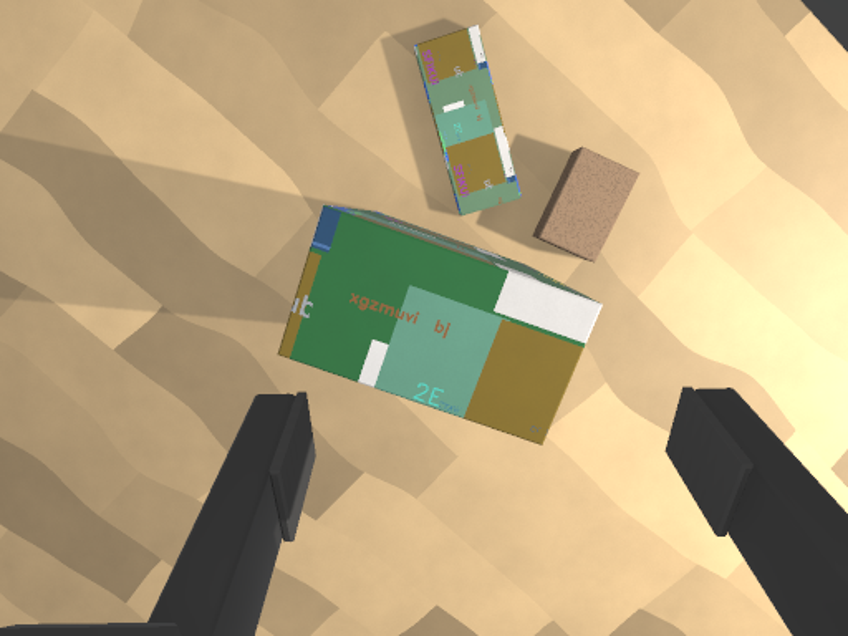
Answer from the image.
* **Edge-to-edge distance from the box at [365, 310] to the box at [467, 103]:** 1.5 cm
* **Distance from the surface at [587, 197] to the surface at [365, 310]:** 18.7 cm
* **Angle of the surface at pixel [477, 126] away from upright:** 90 deg
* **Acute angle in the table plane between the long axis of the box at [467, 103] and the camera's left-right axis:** 74 deg
